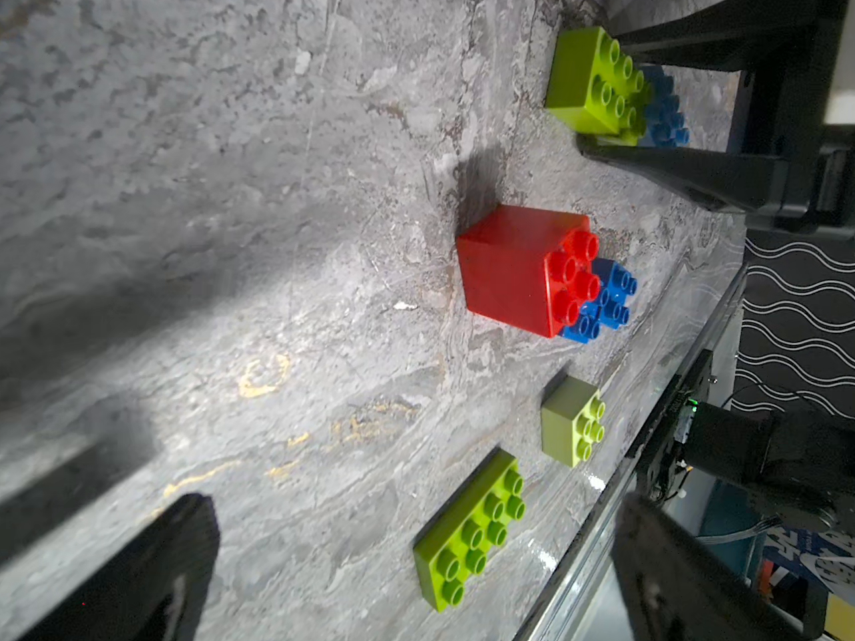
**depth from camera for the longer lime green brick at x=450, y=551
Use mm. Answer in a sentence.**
Its depth is about 189mm.

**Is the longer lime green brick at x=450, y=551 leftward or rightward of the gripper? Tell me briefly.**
My answer: right.

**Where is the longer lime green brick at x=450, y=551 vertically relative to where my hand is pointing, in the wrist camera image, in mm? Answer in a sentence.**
It's 97mm down.

